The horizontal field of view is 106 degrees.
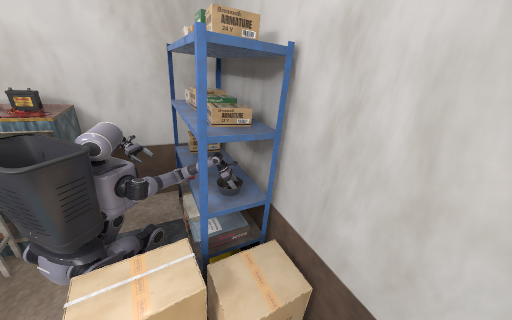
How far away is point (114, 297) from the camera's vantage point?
0.703 meters

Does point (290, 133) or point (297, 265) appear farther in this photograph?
point (297, 265)

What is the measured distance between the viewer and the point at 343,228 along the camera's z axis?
787mm

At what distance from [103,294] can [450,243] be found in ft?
3.671

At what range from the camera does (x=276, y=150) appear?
107.6 centimetres

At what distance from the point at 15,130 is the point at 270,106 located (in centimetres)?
153.6

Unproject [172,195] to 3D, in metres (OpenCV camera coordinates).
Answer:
(-0.965, 0.410, 2.228)

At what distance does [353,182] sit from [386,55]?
0.424 metres

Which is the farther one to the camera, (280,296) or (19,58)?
(19,58)

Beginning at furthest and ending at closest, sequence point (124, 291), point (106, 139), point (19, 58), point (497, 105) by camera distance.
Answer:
point (19, 58)
point (106, 139)
point (124, 291)
point (497, 105)

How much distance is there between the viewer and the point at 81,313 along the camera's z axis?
651 millimetres

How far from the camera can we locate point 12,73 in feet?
4.468

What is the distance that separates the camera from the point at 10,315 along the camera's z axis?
1.091 meters

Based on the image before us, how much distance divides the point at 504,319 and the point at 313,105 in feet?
2.595

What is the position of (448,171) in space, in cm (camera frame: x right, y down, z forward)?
(48.3, 2.9, 48.4)

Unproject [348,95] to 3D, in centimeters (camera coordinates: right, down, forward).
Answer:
(33.6, -23.4, 70.0)

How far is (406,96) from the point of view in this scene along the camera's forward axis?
54.4 centimetres

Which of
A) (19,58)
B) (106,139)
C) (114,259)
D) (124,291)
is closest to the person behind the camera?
(124,291)

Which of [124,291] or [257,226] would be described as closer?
[124,291]

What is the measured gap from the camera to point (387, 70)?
57.8 cm

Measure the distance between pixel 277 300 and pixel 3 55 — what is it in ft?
7.552

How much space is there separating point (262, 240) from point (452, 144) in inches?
45.40

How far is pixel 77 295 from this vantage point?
0.698 metres
